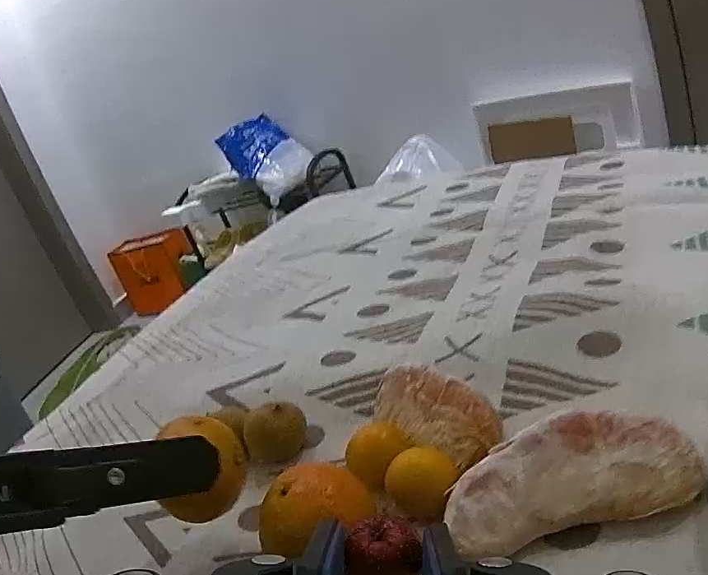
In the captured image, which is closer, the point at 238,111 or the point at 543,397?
the point at 543,397

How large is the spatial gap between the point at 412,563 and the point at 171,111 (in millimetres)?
2328

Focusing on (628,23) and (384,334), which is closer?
(384,334)

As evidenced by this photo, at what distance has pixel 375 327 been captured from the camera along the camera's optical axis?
322 millimetres

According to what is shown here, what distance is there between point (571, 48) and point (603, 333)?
1492 mm

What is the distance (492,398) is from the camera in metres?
0.24

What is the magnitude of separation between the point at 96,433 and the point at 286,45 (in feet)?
5.80

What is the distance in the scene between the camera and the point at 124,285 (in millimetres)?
2677

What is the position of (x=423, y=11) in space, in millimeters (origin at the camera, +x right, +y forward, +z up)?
(187, 1631, 800)

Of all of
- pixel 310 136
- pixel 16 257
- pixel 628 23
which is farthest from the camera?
pixel 16 257

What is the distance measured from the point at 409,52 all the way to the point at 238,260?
138.8cm

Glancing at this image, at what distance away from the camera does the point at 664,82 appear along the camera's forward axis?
140.9 cm

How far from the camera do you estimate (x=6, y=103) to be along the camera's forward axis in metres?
2.33

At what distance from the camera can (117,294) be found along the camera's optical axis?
2788 millimetres

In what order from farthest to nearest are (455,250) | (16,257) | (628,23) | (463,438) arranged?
(16,257) > (628,23) > (455,250) > (463,438)

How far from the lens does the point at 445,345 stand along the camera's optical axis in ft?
0.92

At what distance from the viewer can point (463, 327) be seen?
28.8 centimetres

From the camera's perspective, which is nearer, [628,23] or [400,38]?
[628,23]

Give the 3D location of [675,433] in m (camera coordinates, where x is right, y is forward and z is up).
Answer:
(0.105, 0.176, -0.045)

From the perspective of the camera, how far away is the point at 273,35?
188.0 cm

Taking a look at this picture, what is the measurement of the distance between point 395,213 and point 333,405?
240mm

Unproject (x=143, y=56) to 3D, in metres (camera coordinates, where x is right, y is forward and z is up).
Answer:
(-0.795, 2.130, 0.899)

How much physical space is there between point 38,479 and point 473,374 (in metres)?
0.18
